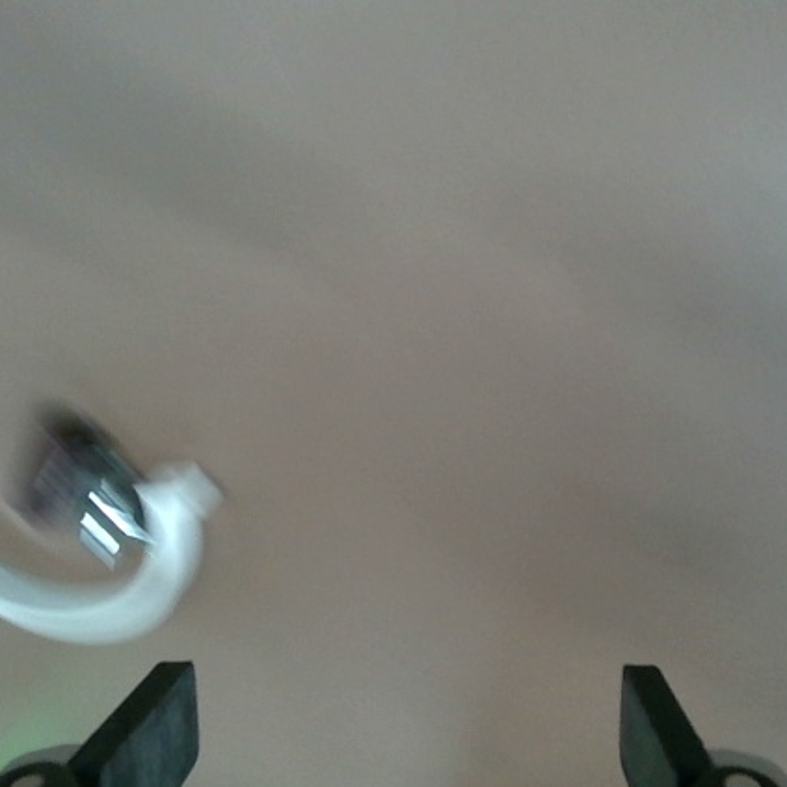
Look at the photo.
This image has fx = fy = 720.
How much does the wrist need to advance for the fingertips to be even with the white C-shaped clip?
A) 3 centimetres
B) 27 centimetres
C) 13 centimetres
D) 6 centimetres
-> B) 27 centimetres
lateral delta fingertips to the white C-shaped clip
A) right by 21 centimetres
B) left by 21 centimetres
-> B) left by 21 centimetres
